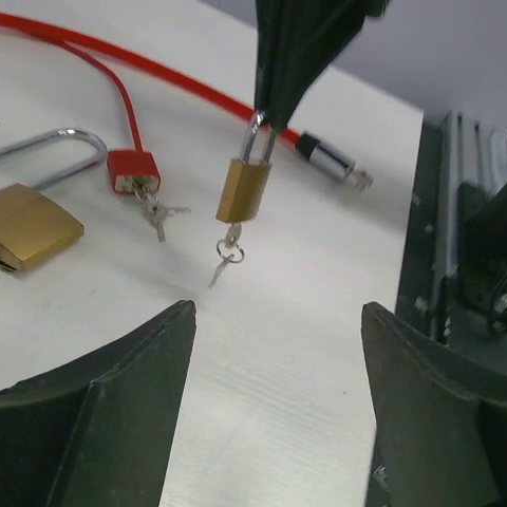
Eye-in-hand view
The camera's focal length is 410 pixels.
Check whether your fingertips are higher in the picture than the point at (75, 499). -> yes
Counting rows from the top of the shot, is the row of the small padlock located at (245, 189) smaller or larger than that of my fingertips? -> smaller
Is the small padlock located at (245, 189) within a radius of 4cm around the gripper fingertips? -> no
